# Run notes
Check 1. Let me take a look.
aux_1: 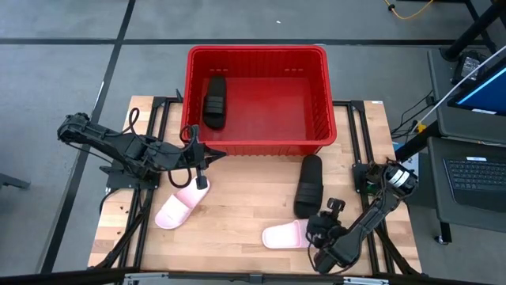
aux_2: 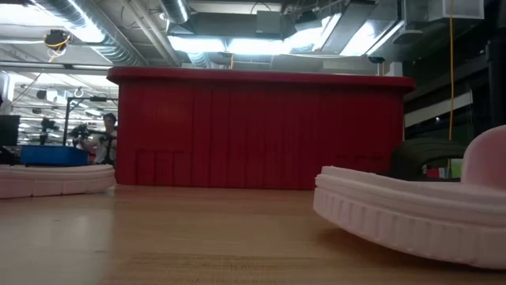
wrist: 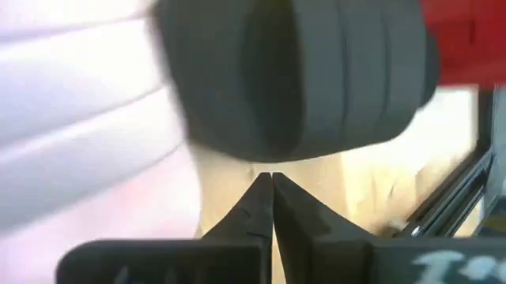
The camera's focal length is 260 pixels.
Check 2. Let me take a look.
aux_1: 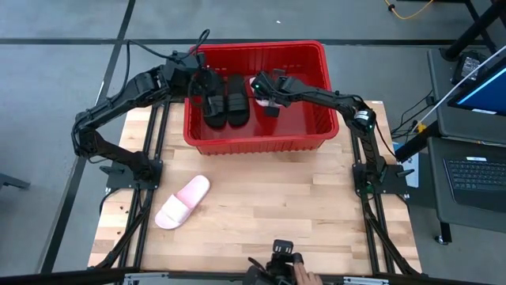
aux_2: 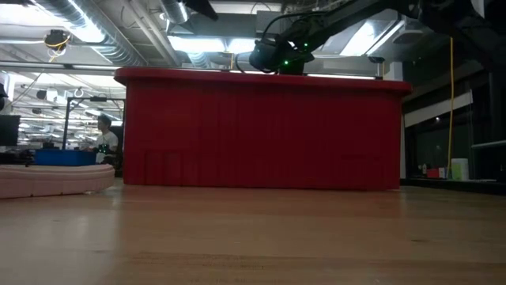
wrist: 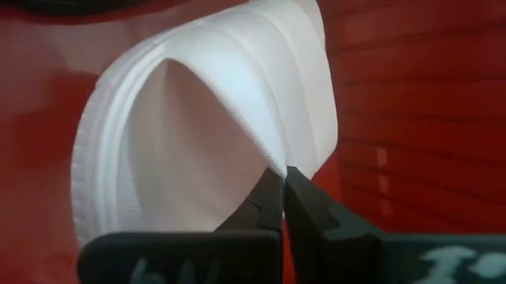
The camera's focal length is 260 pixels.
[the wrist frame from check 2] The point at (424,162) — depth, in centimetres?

21.5 cm

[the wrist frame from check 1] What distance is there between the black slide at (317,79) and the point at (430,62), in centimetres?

17.7 cm

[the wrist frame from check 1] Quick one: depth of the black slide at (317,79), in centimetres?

12.6 cm

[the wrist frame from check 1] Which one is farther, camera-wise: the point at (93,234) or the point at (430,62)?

the point at (430,62)

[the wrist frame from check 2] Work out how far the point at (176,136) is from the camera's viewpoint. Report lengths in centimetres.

13.9 cm

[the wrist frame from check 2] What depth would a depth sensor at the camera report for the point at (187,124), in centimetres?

14.1 cm

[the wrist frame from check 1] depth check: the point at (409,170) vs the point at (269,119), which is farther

the point at (409,170)

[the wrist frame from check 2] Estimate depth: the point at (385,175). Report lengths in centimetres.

25.2 cm

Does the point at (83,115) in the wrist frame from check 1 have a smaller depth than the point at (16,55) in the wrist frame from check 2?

yes

